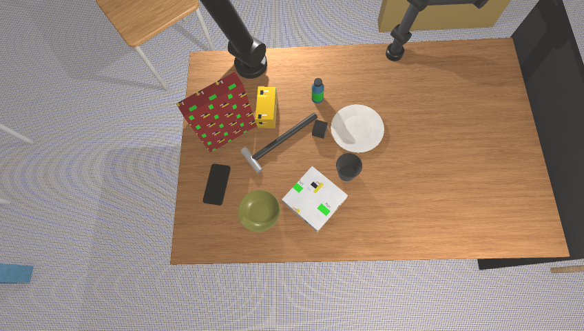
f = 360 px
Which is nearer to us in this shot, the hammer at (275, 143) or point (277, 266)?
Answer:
the hammer at (275, 143)
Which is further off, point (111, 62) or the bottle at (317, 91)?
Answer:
point (111, 62)
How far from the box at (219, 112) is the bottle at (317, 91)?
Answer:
approx. 0.39 m
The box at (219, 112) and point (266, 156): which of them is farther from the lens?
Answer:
point (266, 156)
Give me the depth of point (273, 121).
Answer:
approx. 1.33 m
